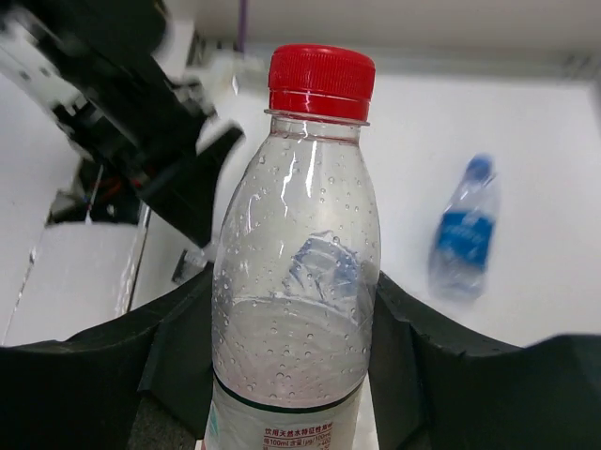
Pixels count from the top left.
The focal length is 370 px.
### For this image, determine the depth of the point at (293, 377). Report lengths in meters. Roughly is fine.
0.11 meters

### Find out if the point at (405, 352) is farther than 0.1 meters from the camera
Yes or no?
No

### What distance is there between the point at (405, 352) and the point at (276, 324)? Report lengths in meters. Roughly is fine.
0.04 meters

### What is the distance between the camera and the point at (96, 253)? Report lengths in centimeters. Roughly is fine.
51 centimeters

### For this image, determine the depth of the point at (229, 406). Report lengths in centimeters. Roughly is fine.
11 centimeters

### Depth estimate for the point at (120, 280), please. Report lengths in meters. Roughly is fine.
0.49 meters

